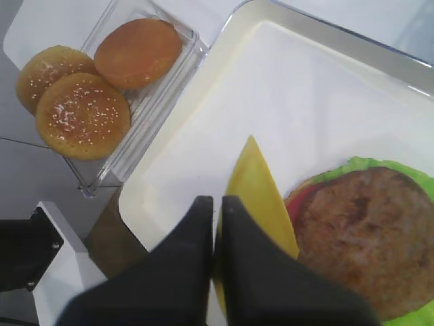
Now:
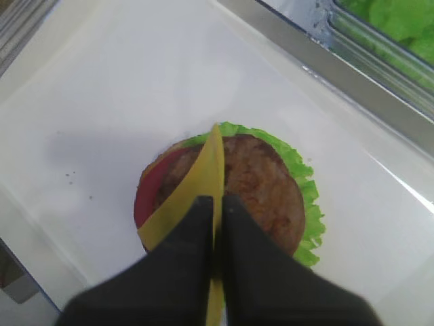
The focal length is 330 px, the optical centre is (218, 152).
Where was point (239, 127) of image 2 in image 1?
[370, 160]
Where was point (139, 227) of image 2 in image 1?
hidden
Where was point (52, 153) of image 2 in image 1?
[197, 195]
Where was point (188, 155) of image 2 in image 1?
[323, 189]
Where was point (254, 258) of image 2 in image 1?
on the gripper
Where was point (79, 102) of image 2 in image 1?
[215, 151]
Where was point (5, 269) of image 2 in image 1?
hidden
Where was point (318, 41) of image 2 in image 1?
out of view
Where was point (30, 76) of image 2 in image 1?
[175, 134]
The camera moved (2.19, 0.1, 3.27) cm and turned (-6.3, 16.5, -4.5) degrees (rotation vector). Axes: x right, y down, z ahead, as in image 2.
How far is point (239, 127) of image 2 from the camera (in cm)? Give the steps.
In image 1: (370, 160)
Lens distortion: small
Corrected for the turn = (370, 160) rotated by (6.3, -16.5, 4.5) degrees = (266, 132)
Parallax in x = 266 - 239 = 27 px
Pixels from centre = 266 - 218 = 48 px
Depth = (focal length * move right - pixels from centre * move ahead) / parallax = (330 * 2.19 - 48 * 3.27) / 27 = (722.7 - 156.96) / 27 = 565.74 / 27 = 21.0 cm
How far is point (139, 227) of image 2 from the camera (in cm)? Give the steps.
In image 1: hidden, so can't triangulate
Depth ~ 21.2 cm
